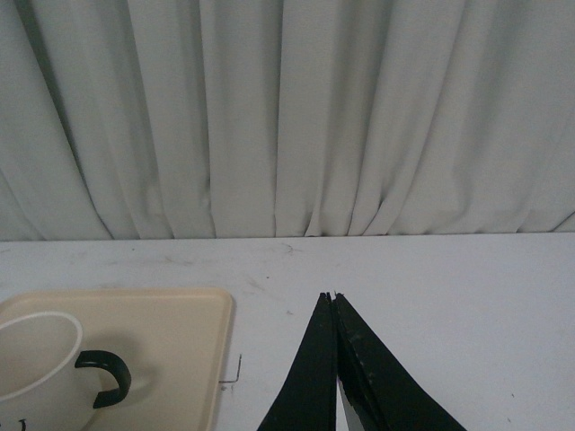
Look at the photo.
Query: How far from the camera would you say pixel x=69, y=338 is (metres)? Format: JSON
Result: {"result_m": 0.345}
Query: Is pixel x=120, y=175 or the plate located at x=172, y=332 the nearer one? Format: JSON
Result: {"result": "plate located at x=172, y=332"}
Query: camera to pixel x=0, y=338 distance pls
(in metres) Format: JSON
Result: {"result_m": 0.322}
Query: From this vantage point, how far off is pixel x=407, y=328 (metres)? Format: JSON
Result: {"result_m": 0.450}
